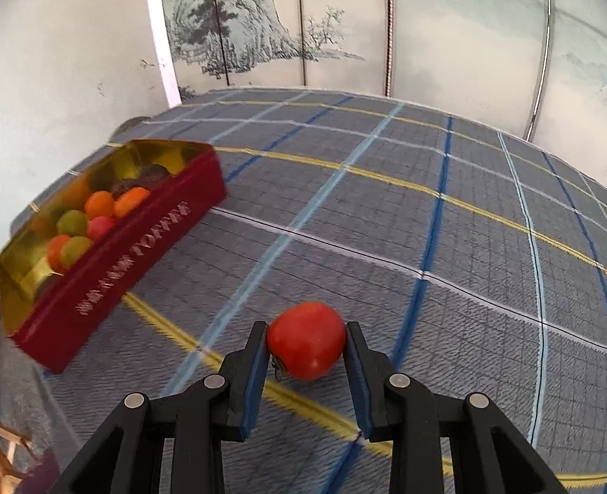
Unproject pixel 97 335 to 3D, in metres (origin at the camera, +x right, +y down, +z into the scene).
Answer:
(-0.149, 0.062, 0.147)

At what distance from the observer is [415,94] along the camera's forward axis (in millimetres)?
736

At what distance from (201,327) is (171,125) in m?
0.47

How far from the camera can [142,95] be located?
1373 millimetres

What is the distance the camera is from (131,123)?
1347 millimetres

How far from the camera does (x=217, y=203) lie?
244 millimetres

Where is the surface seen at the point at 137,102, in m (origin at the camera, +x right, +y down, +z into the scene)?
(-1.090, -0.965, 1.361)

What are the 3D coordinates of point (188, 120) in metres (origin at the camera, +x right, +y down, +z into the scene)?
(-0.226, -0.251, 0.463)

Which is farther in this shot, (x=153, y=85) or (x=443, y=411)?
(x=153, y=85)

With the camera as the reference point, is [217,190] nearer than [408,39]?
Yes

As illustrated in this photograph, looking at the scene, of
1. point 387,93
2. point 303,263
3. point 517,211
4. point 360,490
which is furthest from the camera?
point 387,93

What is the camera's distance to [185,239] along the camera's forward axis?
21.2 cm

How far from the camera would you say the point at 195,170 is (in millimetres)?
206

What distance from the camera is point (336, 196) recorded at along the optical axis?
0.788 ft

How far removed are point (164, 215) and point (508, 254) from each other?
11.03 inches

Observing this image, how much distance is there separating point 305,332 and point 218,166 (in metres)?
0.19

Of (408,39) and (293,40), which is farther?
(293,40)

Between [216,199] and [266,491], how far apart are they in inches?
8.99

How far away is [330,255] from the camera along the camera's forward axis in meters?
0.19

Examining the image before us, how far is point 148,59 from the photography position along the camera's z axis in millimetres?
1269

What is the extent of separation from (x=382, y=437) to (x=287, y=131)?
0.38 metres

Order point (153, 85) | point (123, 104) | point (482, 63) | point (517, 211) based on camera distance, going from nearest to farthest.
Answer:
point (517, 211)
point (482, 63)
point (123, 104)
point (153, 85)

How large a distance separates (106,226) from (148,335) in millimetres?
121
